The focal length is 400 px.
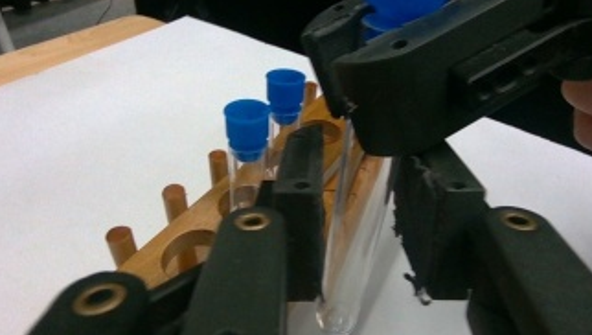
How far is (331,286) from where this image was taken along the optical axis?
10.0cm

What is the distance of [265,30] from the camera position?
1.224m

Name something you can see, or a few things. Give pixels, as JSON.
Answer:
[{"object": "wooden rack", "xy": [212, 212]}]

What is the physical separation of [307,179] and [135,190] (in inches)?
9.15

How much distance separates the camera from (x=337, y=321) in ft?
0.352

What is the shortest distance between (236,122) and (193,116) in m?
0.227

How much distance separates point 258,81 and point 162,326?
1.182 ft

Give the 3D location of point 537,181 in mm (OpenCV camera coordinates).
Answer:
(202, 12, 320)

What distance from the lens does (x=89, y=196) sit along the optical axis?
27.7 centimetres

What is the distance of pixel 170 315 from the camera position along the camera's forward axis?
68 millimetres

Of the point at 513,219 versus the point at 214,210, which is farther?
the point at 214,210

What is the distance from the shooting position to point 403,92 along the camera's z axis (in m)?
0.068

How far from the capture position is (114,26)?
20.82 inches

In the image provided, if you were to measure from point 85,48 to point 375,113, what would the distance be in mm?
499

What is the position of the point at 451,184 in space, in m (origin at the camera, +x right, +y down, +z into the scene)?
(0.028, 0.003, 0.069)

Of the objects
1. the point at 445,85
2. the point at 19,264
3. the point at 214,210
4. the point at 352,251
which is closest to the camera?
the point at 445,85

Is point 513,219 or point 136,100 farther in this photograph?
point 136,100

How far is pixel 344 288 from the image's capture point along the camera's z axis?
10.0 cm
